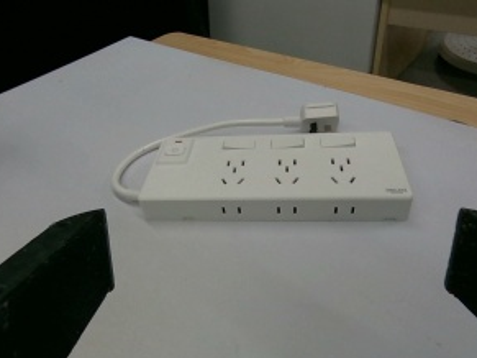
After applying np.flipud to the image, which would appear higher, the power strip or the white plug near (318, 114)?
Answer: the power strip
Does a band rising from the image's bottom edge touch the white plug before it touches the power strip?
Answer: no
